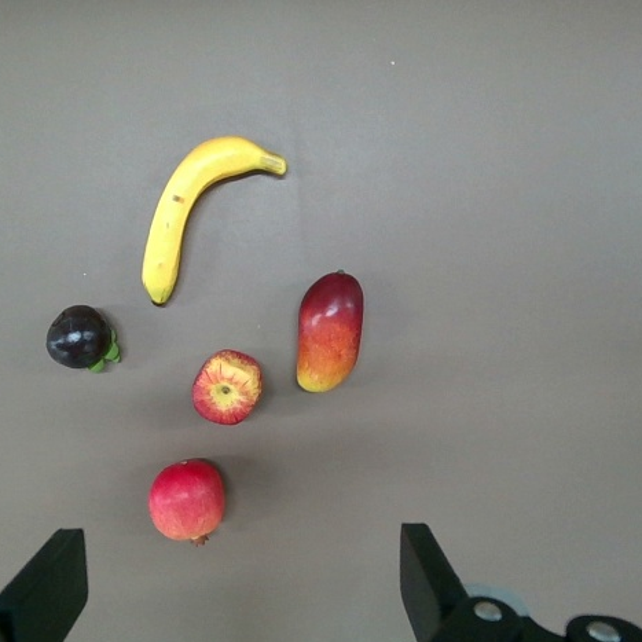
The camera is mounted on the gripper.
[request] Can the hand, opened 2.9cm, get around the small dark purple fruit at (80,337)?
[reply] No
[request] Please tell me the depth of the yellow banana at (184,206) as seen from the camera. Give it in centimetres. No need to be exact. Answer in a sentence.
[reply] From where the picture was taken, the yellow banana at (184,206) is about 51cm away.
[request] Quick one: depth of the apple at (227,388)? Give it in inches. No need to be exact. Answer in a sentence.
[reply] The depth of the apple at (227,388) is 20in.
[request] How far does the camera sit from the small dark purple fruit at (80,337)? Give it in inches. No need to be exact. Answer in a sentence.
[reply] Along the camera's viewing axis, the small dark purple fruit at (80,337) is 20in out.
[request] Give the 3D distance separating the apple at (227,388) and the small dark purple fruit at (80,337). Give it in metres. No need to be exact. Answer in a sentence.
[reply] The 3D distance between the apple at (227,388) and the small dark purple fruit at (80,337) comes to 0.15m.
